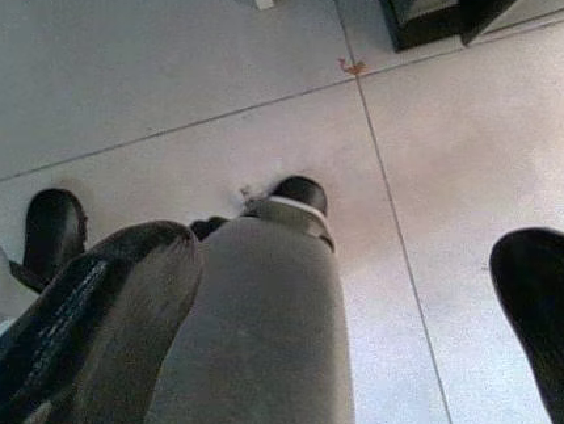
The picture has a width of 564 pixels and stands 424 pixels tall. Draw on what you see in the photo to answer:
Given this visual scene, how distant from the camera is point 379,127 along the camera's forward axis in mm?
600

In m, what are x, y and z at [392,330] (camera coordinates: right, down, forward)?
(0.126, 0.134, 0.609)

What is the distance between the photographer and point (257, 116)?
2.034 ft

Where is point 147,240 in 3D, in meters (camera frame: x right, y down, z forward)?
(-0.021, 0.005, 0.087)

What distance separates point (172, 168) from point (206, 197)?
0.05m

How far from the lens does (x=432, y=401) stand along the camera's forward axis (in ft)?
2.02

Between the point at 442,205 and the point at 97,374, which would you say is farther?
the point at 442,205

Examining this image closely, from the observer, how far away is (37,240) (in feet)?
2.02

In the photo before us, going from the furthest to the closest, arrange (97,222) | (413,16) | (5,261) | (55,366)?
(97,222) → (413,16) → (5,261) → (55,366)

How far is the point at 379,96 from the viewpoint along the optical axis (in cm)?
59.6

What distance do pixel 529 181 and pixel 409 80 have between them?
177mm

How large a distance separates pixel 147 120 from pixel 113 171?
0.07 m

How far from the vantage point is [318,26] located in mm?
608

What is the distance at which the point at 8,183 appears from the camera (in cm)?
64.8

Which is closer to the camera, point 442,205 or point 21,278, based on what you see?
point 21,278

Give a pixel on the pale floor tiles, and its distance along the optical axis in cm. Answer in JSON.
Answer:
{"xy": [513, 151], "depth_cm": 58.6}

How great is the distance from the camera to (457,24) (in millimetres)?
564

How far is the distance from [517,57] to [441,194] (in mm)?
176
